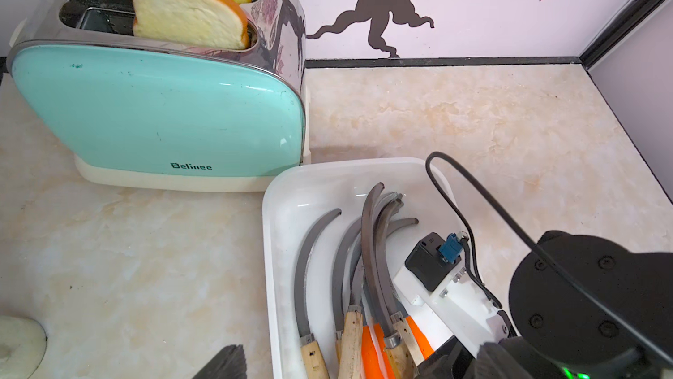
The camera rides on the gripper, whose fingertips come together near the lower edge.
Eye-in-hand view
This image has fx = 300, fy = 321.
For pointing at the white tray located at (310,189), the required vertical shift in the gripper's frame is down.
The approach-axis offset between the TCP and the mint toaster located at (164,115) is 213 millimeters.
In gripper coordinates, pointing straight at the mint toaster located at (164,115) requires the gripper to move up.
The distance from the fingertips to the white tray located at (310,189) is 315 millimeters.
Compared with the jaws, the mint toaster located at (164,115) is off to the left.
